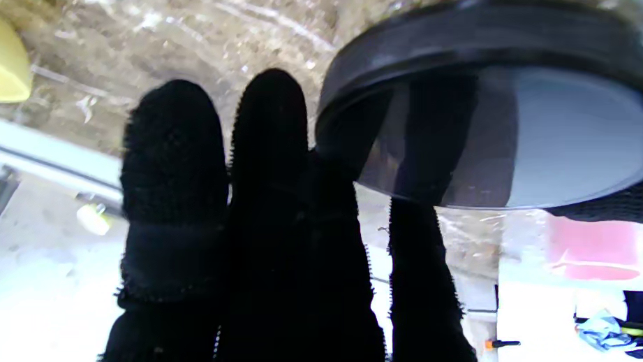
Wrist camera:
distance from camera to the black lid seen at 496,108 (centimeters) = 8
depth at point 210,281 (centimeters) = 8
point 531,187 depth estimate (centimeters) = 11
